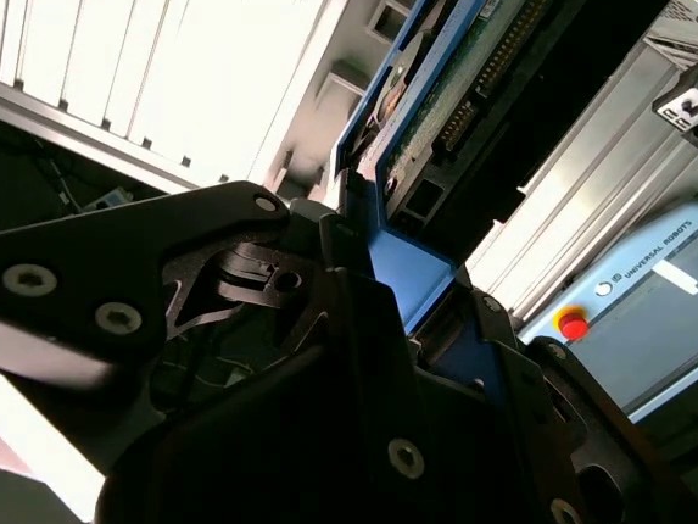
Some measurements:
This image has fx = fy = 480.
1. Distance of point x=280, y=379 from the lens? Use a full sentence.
From the look of it, point x=280, y=379 is 3.1in from the camera.
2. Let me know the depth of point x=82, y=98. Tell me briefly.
Looking through the camera, point x=82, y=98 is about 17.6in away.
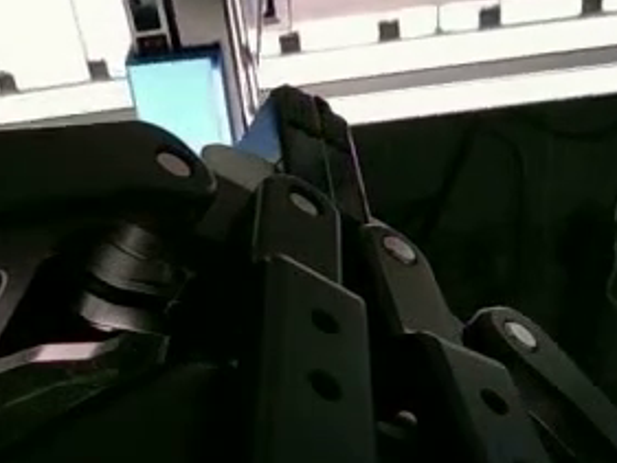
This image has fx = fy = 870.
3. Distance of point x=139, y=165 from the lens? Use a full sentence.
From the look of it, point x=139, y=165 is 4.3in from the camera.
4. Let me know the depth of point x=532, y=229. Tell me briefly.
Looking through the camera, point x=532, y=229 is about 57.4in away.
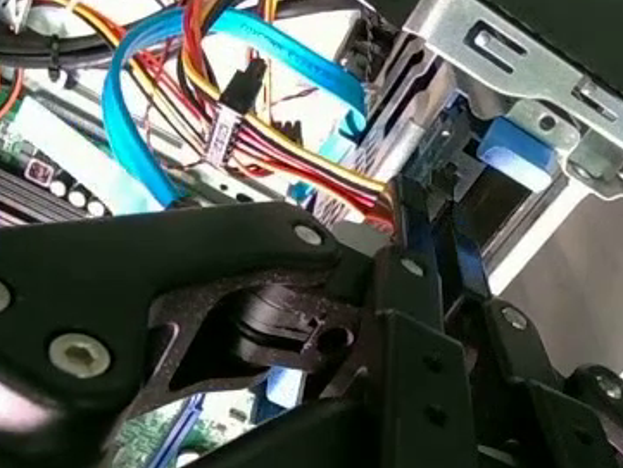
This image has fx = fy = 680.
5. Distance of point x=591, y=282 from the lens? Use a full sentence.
From the look of it, point x=591, y=282 is 9.4in from the camera.
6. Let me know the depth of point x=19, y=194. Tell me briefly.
Looking through the camera, point x=19, y=194 is about 12.7in away.
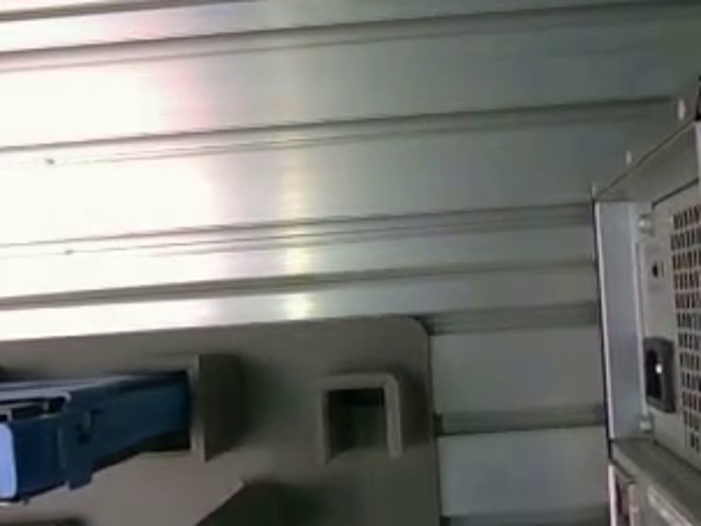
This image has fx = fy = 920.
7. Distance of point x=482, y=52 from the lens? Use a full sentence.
From the look of it, point x=482, y=52 is 14.4in from the camera.
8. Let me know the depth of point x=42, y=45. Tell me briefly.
Looking through the camera, point x=42, y=45 is about 15.3in away.
